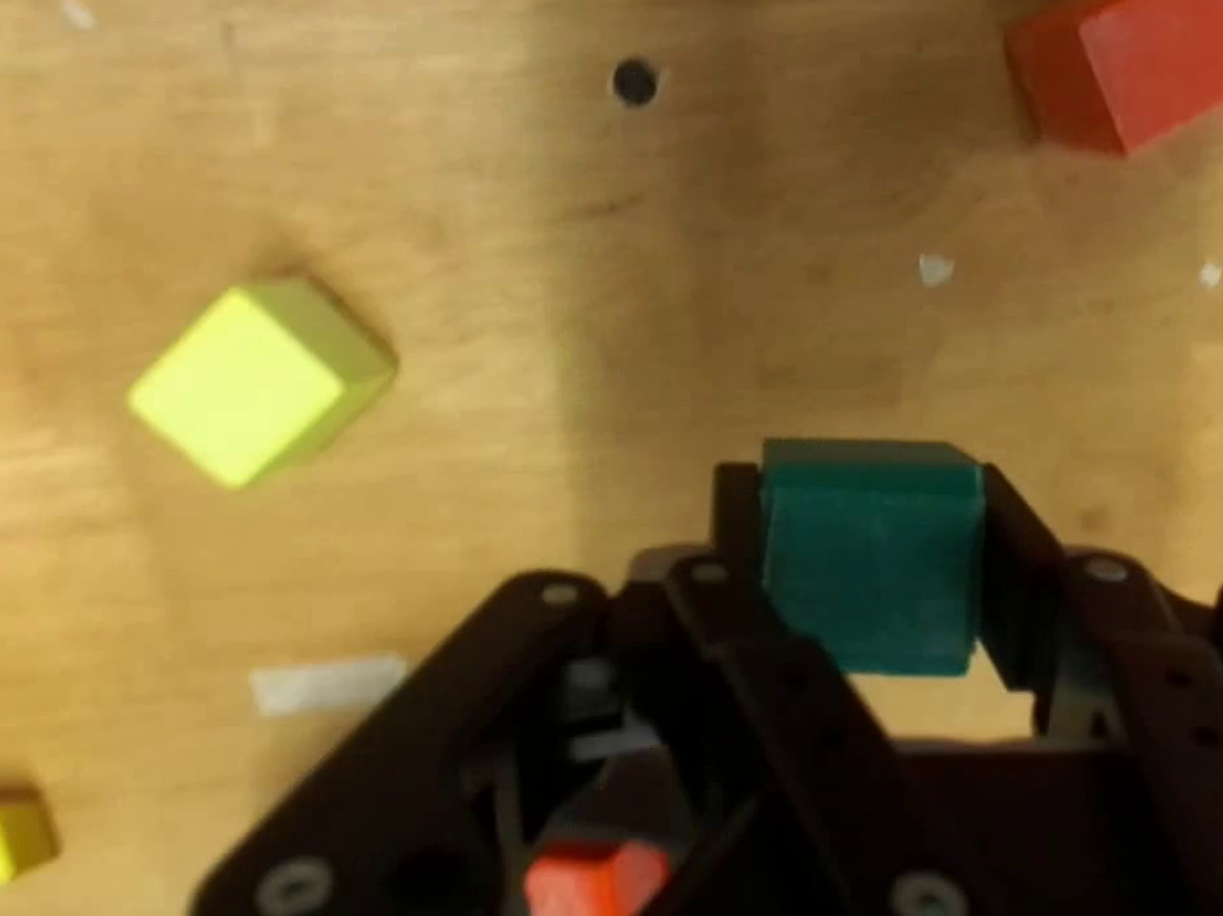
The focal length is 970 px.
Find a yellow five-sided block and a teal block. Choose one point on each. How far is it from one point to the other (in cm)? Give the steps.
Yellow five-sided block: at (273, 371), depth ~ 18.8 cm
Teal block: at (869, 503), depth ~ 14.3 cm
Difference in the image plane ~ 11.0 cm
Depth difference = 18.8 - 14.3 = 4.5 cm
Total distance = sqrt(difference in the image plane**2 + depth difference**2) = sqrt(11.0**2 + 4.5**2) = 11.9 cm
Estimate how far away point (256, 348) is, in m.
0.186
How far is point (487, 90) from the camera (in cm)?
19.8
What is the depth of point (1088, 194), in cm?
20.9
